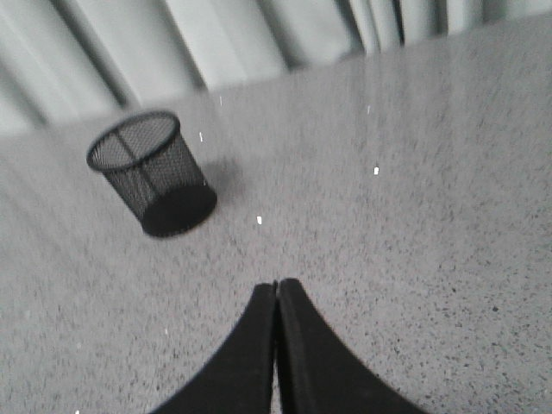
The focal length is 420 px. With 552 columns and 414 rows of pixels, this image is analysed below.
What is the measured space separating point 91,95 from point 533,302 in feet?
2.182

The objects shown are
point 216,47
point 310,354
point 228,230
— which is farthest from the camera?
point 216,47

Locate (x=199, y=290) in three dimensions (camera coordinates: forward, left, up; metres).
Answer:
(0.353, 0.066, -0.077)

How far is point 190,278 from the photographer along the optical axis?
0.367m

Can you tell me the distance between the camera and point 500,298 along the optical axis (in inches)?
10.83

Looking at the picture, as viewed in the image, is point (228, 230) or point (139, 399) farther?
point (228, 230)

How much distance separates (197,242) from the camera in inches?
15.61

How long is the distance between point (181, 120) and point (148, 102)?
0.380 ft

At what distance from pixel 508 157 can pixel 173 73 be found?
1.620ft

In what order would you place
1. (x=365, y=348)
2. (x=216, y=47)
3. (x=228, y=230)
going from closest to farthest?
(x=365, y=348)
(x=228, y=230)
(x=216, y=47)

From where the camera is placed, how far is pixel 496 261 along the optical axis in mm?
295

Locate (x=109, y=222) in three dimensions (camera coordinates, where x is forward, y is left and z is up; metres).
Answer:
(0.461, 0.184, -0.026)

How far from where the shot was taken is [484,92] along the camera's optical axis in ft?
1.444

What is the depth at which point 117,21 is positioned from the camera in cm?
60.3

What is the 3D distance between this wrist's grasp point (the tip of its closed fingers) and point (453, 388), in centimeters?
18.0

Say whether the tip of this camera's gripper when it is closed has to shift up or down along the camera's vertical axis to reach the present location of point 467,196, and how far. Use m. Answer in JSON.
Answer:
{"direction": "up", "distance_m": 0.033}

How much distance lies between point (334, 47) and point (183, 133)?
0.263m

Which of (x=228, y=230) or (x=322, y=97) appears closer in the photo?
(x=228, y=230)

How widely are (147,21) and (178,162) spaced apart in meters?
0.335

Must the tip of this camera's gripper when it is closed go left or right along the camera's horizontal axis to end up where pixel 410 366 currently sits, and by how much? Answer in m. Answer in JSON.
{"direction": "right", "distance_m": 0.080}

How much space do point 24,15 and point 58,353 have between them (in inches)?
19.30

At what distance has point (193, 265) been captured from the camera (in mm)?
377

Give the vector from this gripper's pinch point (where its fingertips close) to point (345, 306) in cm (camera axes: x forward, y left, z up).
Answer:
(18.6, -4.7, -4.6)

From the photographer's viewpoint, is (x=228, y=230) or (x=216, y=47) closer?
(x=228, y=230)

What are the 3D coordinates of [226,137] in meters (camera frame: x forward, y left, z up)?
(0.526, 0.066, 0.075)

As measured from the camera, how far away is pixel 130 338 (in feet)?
1.104

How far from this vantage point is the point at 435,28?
593mm
